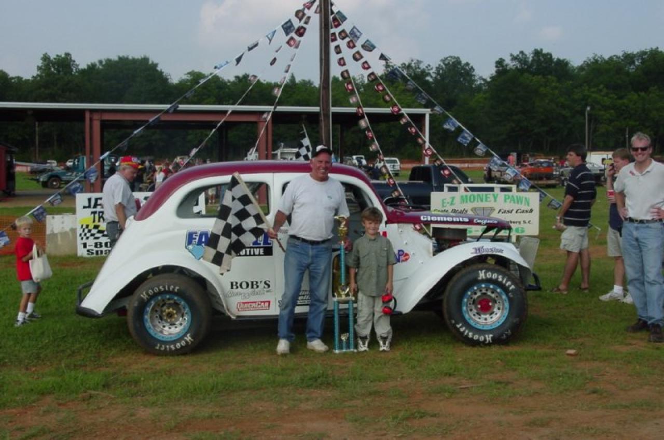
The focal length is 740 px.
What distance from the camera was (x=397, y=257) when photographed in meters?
7.24

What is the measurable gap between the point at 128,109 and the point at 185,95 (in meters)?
17.0

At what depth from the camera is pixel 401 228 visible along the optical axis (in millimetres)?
7297

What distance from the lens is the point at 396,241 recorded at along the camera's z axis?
7.26 meters

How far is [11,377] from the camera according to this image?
6137mm

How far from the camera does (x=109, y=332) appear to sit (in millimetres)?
7711

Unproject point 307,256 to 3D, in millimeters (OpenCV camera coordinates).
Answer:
(-222, 327, 6695)

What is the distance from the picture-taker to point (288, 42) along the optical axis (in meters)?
11.5

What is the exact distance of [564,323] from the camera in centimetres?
811

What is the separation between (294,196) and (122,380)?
7.01ft

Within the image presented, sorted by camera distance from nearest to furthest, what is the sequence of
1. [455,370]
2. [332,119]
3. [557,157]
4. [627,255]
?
[455,370] < [627,255] < [332,119] < [557,157]

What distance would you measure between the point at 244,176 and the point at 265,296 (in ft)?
3.76

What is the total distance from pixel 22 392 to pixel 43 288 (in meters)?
4.63

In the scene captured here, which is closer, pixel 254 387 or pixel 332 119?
pixel 254 387

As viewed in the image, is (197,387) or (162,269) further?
(162,269)

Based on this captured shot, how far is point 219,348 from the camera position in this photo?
713cm

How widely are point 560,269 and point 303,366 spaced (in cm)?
672

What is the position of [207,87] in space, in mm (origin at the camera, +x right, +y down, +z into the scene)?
(-10932, -11591, 65188)

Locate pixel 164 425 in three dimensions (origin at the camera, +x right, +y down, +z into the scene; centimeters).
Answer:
(-113, 138, 501)

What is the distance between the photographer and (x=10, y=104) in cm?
2695

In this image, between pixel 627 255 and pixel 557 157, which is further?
pixel 557 157

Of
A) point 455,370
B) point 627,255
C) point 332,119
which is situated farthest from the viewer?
point 332,119

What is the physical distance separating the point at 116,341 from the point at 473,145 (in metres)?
67.4
